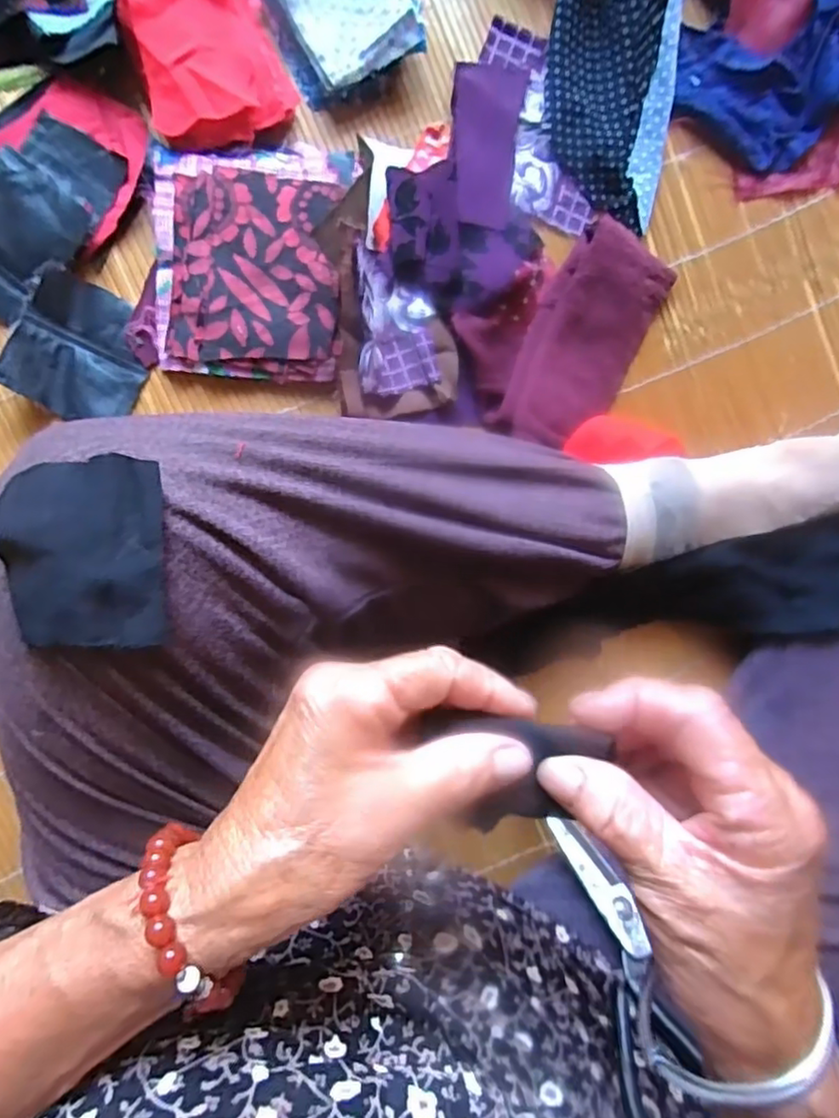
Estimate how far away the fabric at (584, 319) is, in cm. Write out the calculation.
Edge pixels: (634, 236), (529, 441)
Physical size ≈ 14.6 cm
Size in the image = √((634 - 529)² + (441 - 236)²) = 230 px
Focal length ≈ 620 px
Distance from the camera = focal length · physical size / size in the image = 620 · 14.6 / 230 = 39.4 cm
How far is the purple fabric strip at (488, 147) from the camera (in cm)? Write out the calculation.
Edge pixels: (493, 63), (475, 226)
Physical size ≈ 10.0 cm
Size in the image = √((493 - 475)² + (226 - 63)²) = 164 px
Distance from the camera = focal length · physical size / size in the image = 620 · 10.0 / 164 = 37.8 cm
